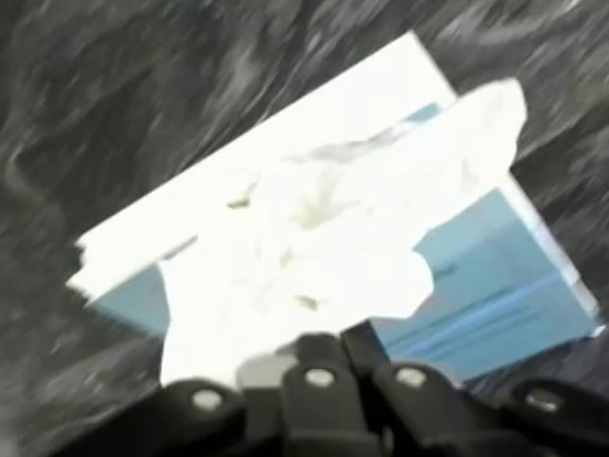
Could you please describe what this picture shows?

A crumpled white sheet, like tissue or paper, lies on top of flat white and blue items on a dark, streaked surface, with black gripper fingers at the bottom edge.

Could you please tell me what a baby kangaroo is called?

A joey

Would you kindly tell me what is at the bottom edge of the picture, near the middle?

It is a black robotic gripper.

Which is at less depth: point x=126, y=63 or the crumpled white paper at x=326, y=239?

The crumpled white paper at x=326, y=239 is closer.

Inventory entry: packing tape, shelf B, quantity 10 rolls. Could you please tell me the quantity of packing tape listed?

10 rolls

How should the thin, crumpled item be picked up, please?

Pinch a raised fold gently.

